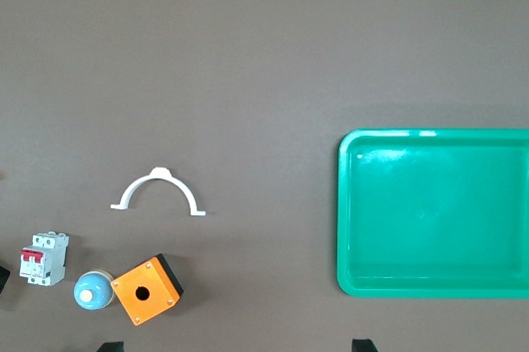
**Question:** If the box drawn around the white clip is expanded until it covers the white-grey block circuit breaker too, which vertical edge of the box stays where it was, the left or right one?
**Answer:** Right.

**Question:** Splitting the photo down the middle, which half would be safe to throw away if the white clip is needed, left or right?
**Answer:** Right.

**Question:** If held right in front of the wrist camera, which would block less of the view, the white-grey block circuit breaker or the green plastic tray seen at x=446, y=212?
**Answer:** The white-grey block circuit breaker.

**Question:** If someone subtracted the length of the green plastic tray seen at x=446, y=212 from the length of the white-grey block circuit breaker and got a positive number, did they make an error?
**Answer:** Yes.

